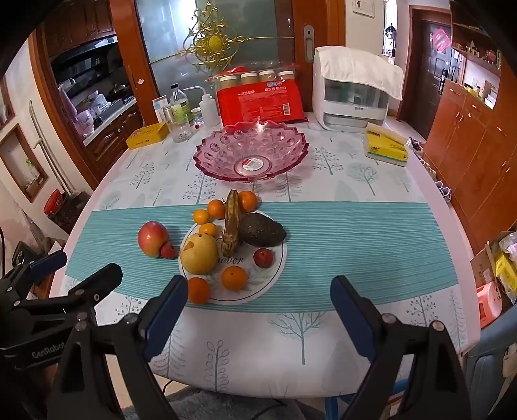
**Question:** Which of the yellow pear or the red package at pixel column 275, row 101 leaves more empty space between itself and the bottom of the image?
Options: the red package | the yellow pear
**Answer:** the red package

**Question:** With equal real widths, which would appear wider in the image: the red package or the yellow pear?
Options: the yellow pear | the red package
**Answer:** the yellow pear

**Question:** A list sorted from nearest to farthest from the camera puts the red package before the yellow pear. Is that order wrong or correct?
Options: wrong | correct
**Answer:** wrong

